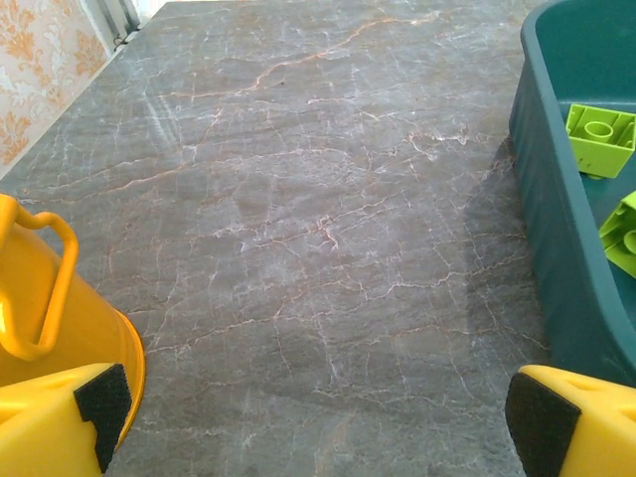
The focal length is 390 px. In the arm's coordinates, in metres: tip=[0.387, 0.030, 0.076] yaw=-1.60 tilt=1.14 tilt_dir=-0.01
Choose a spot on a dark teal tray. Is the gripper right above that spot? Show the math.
Dark teal tray: pixel (579, 42)
Spot straight below the gripper: (328, 445)
Offset right in the image ≈ 0.147 m
Offset up in the image ≈ 0.193 m
Image right, in the arm's axes = (cos(yaw), sin(yaw)) = (cos(-1.60), sin(-1.60)) = (-0.029, -1.000)
Image up, in the arm's axes = (-sin(yaw), cos(yaw)) = (1.000, -0.029)
Move = offset right * image right + offset up * image up = 0.147 * (-0.029, -1.000) + 0.193 * (1.000, -0.029) = (0.189, -0.153) m
Target = tip + move = (0.387, 0.030) + (0.189, -0.153) = (0.576, -0.123) m
Distance to move = sqrt(0.189^2 + (-0.153)^2) = 0.243 m
Lined up (within 0.02 m)? 0.243 >= 0.02, so no
